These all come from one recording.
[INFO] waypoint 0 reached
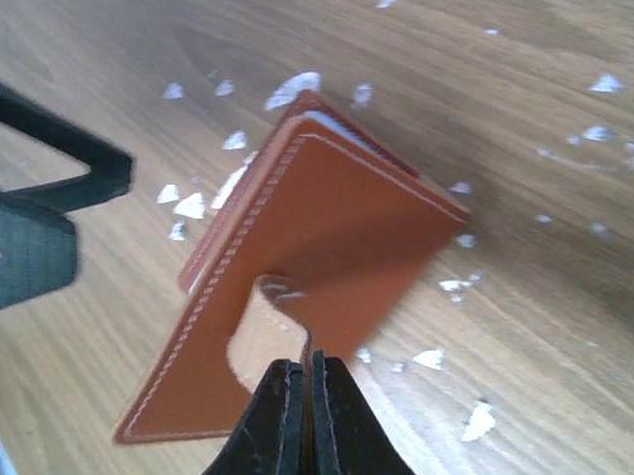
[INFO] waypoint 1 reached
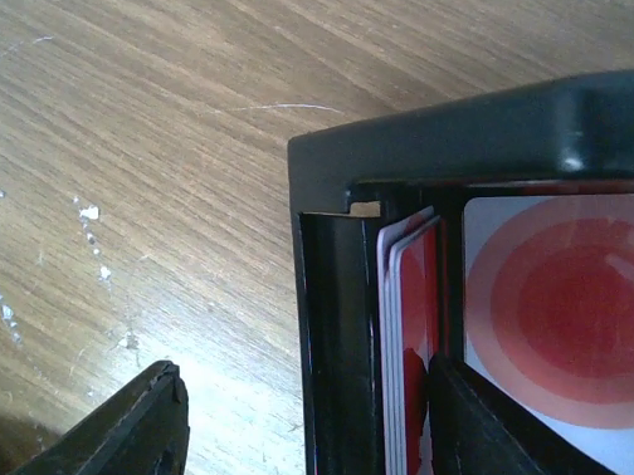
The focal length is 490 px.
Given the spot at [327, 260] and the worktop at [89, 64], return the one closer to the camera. The spot at [327, 260] is nearer.
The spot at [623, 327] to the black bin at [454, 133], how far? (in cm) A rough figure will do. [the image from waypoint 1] The distance is about 8 centimetres.
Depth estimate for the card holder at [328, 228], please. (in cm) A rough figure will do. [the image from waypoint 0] Close to 13 centimetres.
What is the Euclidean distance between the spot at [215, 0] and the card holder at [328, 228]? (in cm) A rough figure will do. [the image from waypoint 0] Roughly 16 centimetres in a straight line.
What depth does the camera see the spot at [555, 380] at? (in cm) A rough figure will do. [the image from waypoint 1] Depth: 12 centimetres.
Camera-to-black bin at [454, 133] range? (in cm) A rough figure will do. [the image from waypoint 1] That's 6 centimetres.
